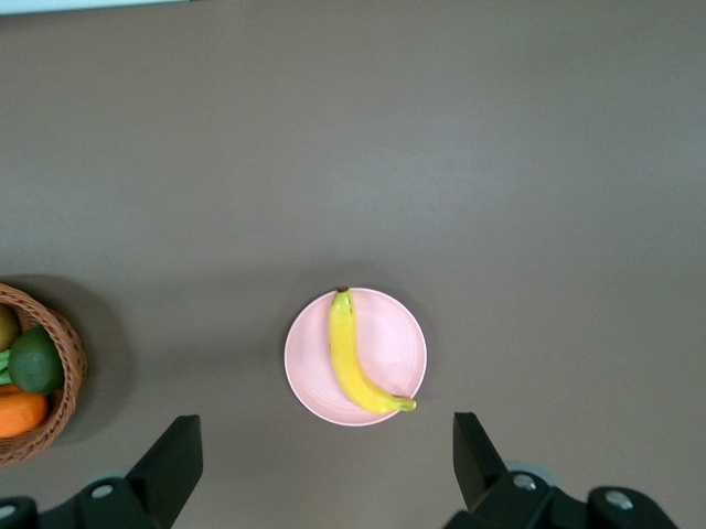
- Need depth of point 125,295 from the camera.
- Roughly 59.9 centimetres from the viewpoint.
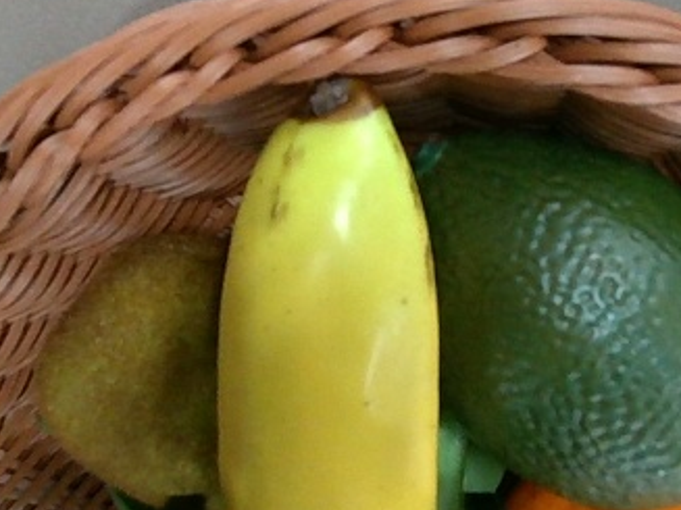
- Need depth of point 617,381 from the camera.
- Roughly 13.6 centimetres from the viewpoint.
